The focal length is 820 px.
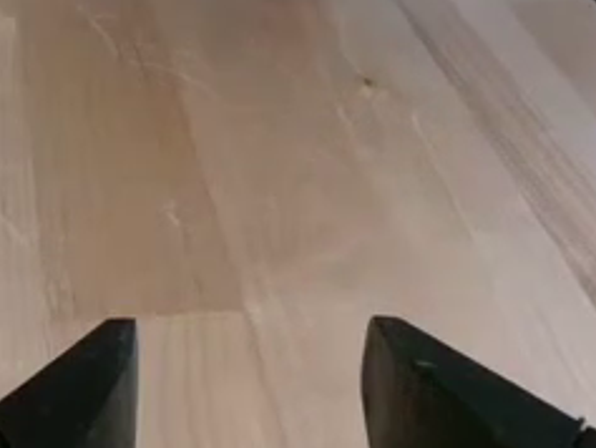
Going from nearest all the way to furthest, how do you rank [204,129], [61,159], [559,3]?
[61,159] → [204,129] → [559,3]

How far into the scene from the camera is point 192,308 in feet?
0.631

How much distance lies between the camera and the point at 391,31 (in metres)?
0.300

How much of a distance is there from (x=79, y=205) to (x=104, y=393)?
130 mm

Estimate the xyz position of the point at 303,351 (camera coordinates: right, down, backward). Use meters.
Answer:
(0.000, 0.029, -0.192)

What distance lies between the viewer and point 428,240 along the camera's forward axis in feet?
0.753

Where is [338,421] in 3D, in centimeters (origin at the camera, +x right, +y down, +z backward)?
(0.8, 4.3, -18.2)

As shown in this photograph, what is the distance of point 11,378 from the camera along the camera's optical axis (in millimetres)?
167

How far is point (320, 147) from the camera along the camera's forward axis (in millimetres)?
246

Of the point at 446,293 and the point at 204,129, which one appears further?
the point at 204,129

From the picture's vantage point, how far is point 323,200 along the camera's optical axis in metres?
0.230

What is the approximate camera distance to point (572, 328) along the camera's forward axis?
0.724ft

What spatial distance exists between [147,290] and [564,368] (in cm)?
10.3

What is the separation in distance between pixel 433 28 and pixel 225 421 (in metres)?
0.187

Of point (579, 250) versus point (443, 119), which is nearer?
point (579, 250)

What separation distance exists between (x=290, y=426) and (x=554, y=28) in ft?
0.707

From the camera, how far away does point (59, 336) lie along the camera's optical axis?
17.7 centimetres

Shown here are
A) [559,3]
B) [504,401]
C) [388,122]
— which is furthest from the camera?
[559,3]

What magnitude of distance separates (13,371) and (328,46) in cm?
16.4

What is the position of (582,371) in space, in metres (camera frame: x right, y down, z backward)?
(0.067, 0.036, -0.211)

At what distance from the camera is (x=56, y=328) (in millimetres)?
178

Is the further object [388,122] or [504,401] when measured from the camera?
[388,122]

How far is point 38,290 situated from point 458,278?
108 mm
